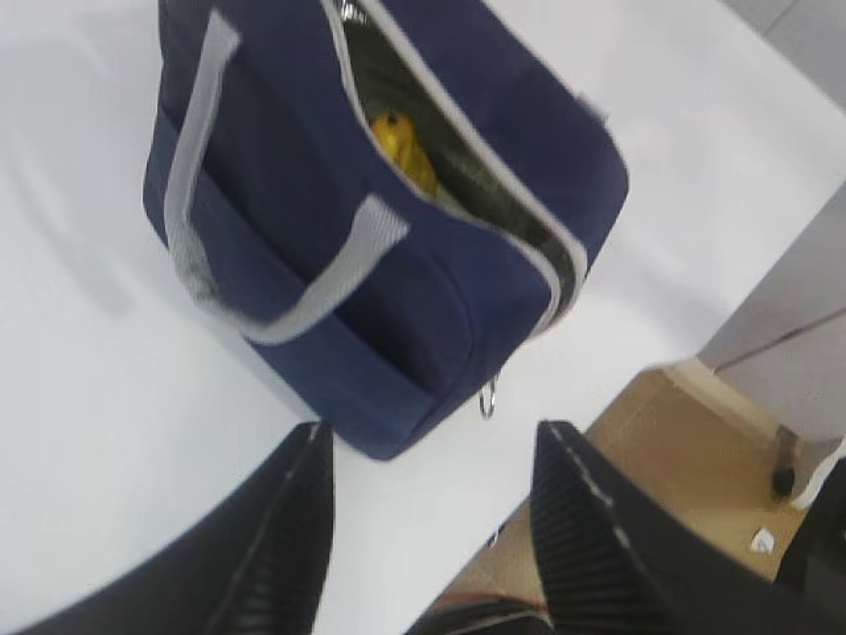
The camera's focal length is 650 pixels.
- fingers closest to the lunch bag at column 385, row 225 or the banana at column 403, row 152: The lunch bag.
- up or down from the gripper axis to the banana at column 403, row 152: Up.
